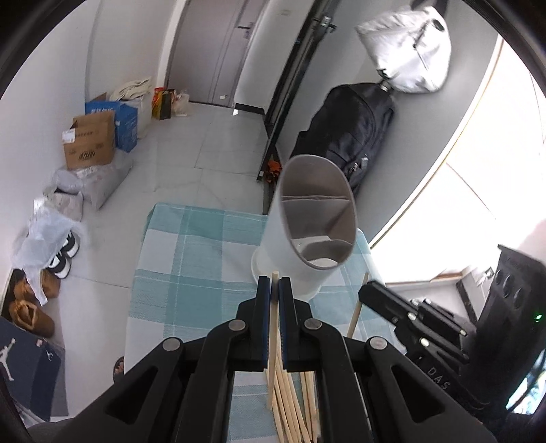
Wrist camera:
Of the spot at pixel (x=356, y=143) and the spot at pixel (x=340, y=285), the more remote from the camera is the spot at pixel (x=356, y=143).
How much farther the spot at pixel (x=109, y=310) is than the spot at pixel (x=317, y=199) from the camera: 265mm.
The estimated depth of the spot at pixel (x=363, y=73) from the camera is 558mm.
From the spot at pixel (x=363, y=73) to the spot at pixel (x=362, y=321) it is 802mm.
